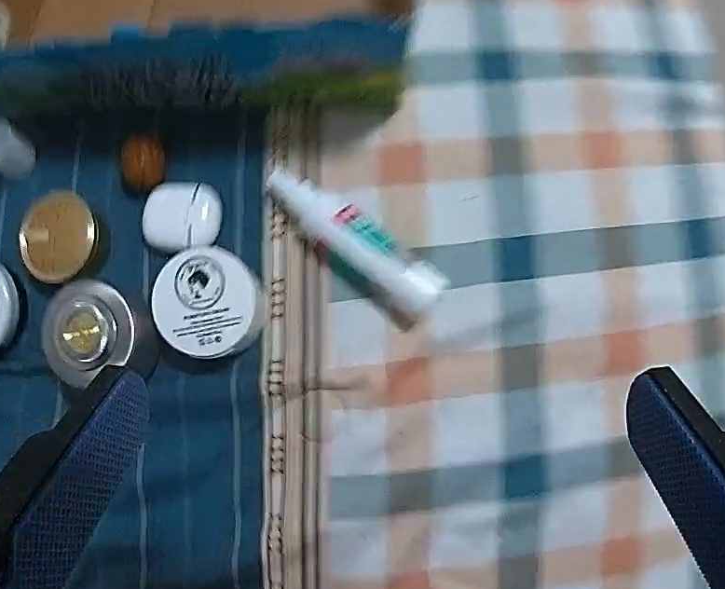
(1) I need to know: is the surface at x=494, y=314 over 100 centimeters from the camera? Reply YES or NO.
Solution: NO
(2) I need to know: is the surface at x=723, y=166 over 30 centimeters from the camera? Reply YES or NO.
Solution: YES
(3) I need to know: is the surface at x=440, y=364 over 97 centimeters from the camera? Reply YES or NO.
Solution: NO
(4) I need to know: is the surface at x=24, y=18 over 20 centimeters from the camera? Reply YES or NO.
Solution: YES
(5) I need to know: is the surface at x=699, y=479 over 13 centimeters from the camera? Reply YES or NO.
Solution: NO
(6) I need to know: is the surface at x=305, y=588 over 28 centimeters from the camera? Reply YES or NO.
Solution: YES
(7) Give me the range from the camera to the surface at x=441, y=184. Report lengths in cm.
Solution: Around 41.9 centimeters
